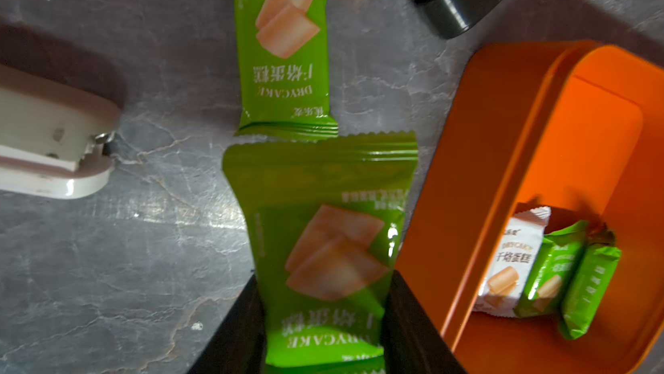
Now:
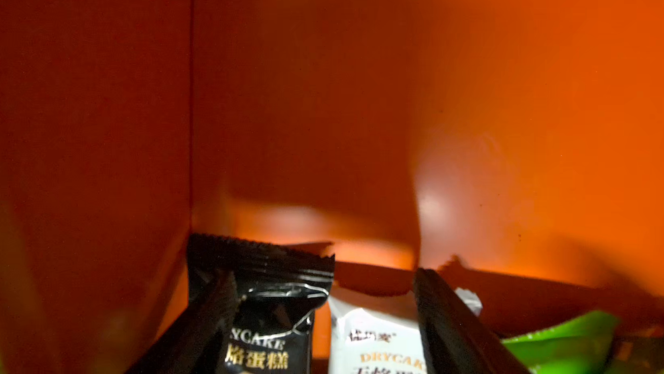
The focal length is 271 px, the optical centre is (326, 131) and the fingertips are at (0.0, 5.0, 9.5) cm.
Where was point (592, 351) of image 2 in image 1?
[581, 239]
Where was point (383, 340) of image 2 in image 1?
[513, 234]
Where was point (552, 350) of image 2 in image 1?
[568, 238]
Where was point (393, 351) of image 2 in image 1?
[516, 241]
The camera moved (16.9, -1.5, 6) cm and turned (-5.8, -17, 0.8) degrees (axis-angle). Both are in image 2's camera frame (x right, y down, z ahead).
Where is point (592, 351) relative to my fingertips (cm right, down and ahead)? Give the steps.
Same point in image 1: (581, 239)
Lens distortion: small
Without the rotation = (581, 239) rotated by (5.8, 17, -0.8) degrees = (782, 243)
Shift in x = 782 − 592 = 190 px
Pixels from centre = 782 − 326 = 456 px
Depth = (focal length × move right − pixels from centre × move ahead) ÷ shift = (271 × 16.9 − 456 × 6) ÷ 190 = (4579.9 − 2736) ÷ 190 = 1843.9 ÷ 190 = 9.7 cm
Right of the camera ≈ 9.6 cm
Down from the camera ≈ 7.4 cm
Offset = (right, down, depth) − fingertips = (9.6, 7.4, 9.7) − (0.0, 5.0, 9.5) = (9.6, 2.4, 0.2) cm
Between the fingers? no
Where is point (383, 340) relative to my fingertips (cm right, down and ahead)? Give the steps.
Same point in image 1: (513, 234)
Lens distortion: small
Without the rotation = (513, 234) rotated by (5.8, 17, -0.8) degrees = (657, 227)
Shift in x = 657 − 383 = 274 px
Pixels from centre = 657 − 326 = 331 px
Depth = (focal length × move right − pixels from centre × move ahead) ÷ shift = (271 × 16.9 − 331 × 6) ÷ 274 = (4579.9 − 1986) ÷ 274 = 2593.9 ÷ 274 = 9.5 cm
Right of the camera ≈ 2.0 cm
Down from the camera ≈ 6.8 cm
Offset = (right, down, depth) − fingertips = (2.0, 6.8, 9.5) − (0.0, 5.0, 9.5) = (2.0, 1.8, 0.0) cm
Between the fingers? maybe
